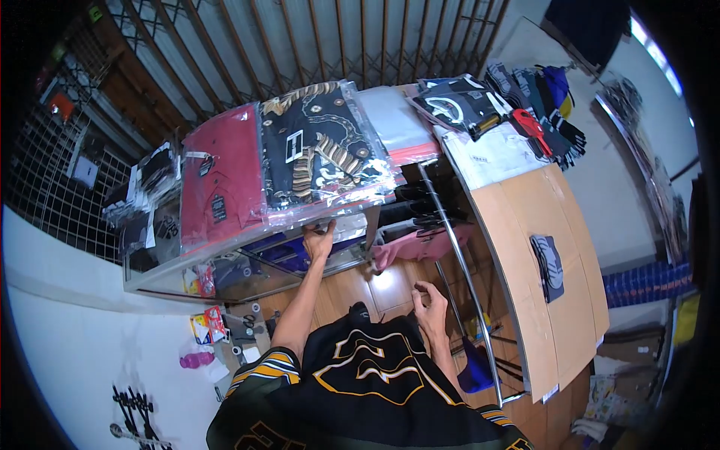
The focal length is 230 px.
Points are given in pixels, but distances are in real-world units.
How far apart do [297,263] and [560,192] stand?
3.883 ft

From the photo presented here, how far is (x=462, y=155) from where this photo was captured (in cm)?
65.3

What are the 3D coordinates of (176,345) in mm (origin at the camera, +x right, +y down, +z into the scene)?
(-940, 602, 821)

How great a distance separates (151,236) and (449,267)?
5.293 ft

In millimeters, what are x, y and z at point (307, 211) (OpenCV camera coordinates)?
(-104, -42, 491)

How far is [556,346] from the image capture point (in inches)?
17.43

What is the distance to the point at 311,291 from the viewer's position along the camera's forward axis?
0.52m

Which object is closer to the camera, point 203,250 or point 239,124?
point 203,250

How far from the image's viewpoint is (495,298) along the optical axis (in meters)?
1.41

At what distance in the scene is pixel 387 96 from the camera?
87.5 cm

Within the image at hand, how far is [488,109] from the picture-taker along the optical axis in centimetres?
69.4

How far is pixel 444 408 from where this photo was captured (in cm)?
21.0

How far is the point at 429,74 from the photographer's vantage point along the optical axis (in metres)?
1.54

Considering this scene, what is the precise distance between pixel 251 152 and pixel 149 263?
0.86 m

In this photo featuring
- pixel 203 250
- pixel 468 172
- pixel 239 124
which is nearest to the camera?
pixel 203 250

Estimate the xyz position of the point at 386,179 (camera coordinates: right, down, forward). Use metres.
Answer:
(0.070, -0.116, 0.507)

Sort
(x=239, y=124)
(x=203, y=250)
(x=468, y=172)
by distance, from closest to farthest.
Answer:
(x=203, y=250) < (x=239, y=124) < (x=468, y=172)

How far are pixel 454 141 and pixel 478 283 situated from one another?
1180 mm

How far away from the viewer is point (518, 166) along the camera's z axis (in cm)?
63.9

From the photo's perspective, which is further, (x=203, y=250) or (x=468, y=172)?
(x=468, y=172)

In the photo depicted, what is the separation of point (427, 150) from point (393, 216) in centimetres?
30.9

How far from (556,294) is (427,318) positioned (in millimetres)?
447
